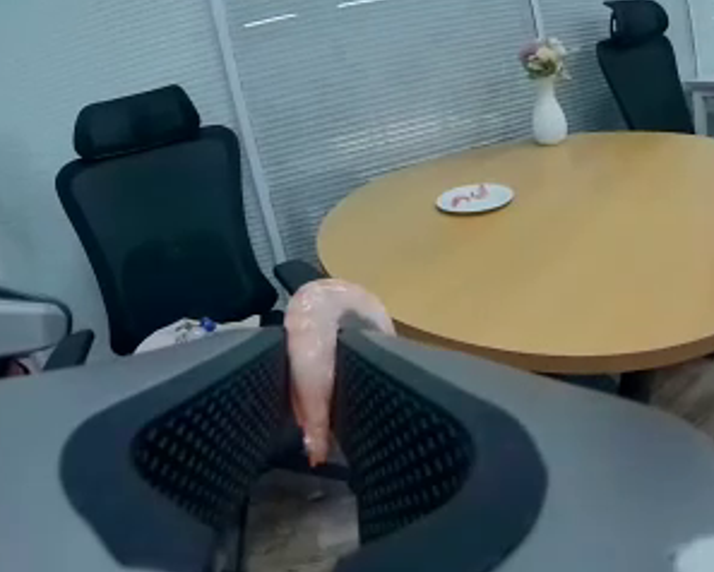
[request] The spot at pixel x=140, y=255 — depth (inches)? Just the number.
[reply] 34.9
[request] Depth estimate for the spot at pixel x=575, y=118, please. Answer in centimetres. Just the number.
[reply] 117.2
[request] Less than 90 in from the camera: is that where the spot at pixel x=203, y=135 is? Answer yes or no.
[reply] Yes.
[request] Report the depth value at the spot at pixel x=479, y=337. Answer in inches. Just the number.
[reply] 16.4
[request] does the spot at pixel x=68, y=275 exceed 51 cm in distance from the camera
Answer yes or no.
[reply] Yes.
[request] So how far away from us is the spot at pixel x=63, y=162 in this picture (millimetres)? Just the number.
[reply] 887
